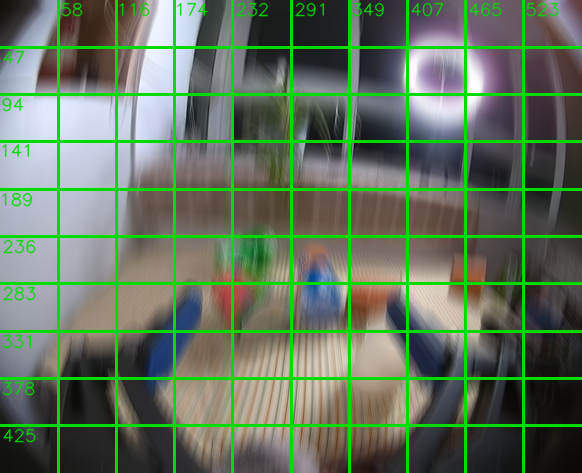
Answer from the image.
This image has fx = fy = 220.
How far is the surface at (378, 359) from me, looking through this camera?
approx. 16.8 centimetres
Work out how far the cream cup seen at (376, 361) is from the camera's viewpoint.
approx. 17.0 centimetres
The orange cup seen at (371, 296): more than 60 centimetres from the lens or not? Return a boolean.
false
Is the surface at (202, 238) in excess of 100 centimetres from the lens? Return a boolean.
false
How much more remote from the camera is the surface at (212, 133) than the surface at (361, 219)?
approx. 58.4 centimetres
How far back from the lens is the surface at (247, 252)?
approx. 42.4 centimetres
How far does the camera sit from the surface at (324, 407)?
approx. 19.2 centimetres
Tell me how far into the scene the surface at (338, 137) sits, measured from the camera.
approx. 117.6 centimetres
